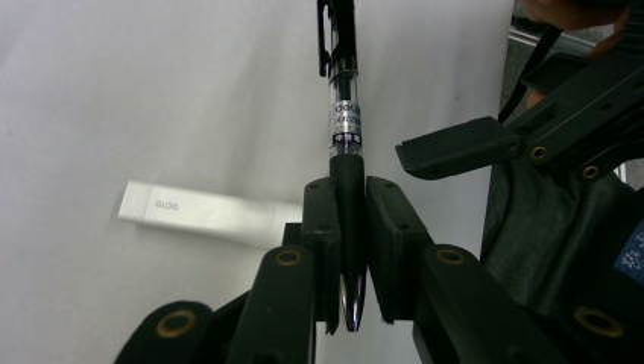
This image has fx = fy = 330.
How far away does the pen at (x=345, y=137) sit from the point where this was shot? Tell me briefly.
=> 9.5 cm, roughly.
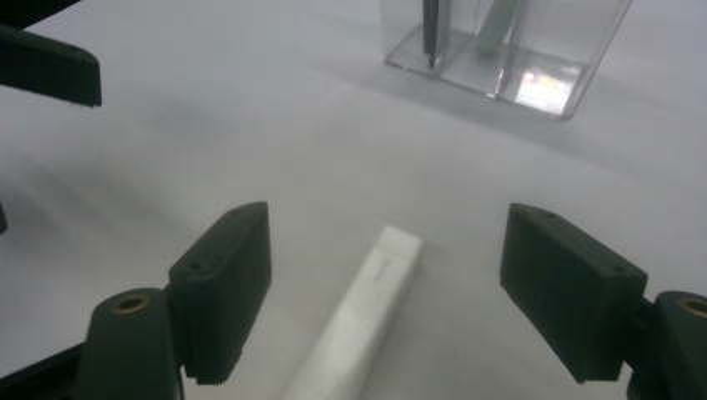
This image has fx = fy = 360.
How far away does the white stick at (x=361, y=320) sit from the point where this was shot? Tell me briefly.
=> 13.2 cm, roughly.
